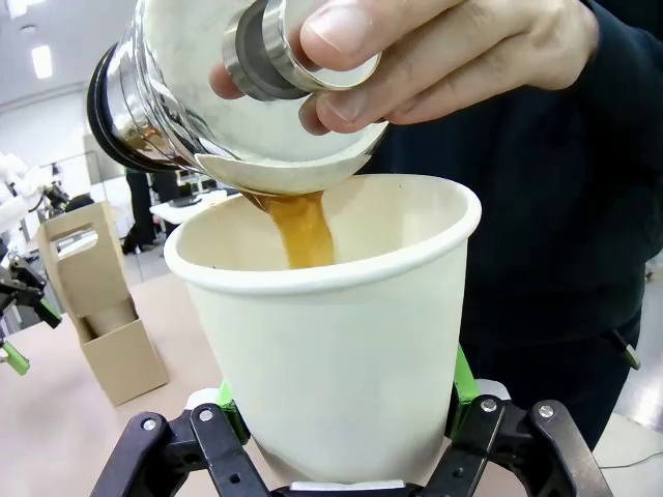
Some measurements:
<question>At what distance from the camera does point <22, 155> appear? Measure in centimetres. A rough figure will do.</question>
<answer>~425 centimetres</answer>
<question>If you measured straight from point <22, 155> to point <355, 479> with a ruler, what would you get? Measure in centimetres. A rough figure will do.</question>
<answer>~653 centimetres</answer>
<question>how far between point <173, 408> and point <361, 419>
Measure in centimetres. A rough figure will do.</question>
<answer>~37 centimetres</answer>
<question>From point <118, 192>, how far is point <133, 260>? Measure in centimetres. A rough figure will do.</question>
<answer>~240 centimetres</answer>
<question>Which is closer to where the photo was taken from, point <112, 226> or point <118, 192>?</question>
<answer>point <112, 226></answer>
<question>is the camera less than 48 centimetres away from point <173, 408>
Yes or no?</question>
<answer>yes</answer>
